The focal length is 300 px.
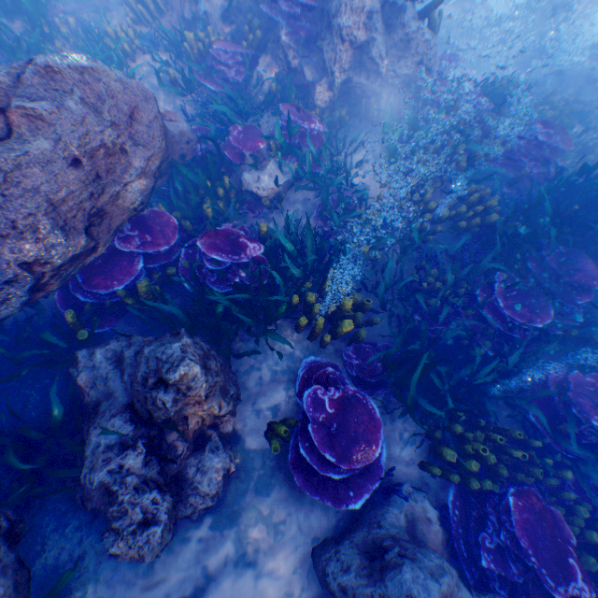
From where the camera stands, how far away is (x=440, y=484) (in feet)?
14.8

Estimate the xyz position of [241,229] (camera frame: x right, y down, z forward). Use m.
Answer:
(-1.11, -1.34, 5.75)

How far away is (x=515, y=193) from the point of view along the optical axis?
6.26m

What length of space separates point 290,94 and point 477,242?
16.3 ft

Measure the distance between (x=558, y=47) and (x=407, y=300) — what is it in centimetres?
1504

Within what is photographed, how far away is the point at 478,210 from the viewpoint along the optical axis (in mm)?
5531

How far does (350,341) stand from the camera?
16.0ft

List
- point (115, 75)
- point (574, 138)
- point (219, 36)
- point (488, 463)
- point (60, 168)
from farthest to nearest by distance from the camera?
point (574, 138) > point (219, 36) > point (488, 463) > point (115, 75) > point (60, 168)

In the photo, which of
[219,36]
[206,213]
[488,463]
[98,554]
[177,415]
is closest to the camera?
[177,415]

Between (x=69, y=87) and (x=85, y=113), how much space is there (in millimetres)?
313

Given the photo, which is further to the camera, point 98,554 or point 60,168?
point 60,168

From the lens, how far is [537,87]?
33.4 ft

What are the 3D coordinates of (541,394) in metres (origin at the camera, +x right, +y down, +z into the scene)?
(4.02, 1.59, 4.96)

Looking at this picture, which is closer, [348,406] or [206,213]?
[348,406]

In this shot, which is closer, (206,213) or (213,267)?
(213,267)

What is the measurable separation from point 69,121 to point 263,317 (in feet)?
11.4

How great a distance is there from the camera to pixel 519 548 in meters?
3.64

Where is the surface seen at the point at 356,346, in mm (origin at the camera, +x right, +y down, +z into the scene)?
(928, 762, 4828)

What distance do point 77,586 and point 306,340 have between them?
3.77 metres

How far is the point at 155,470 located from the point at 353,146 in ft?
23.3

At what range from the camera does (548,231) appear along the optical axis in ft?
18.2

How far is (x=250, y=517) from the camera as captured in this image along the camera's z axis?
3742mm

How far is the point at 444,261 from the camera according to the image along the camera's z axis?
613 cm
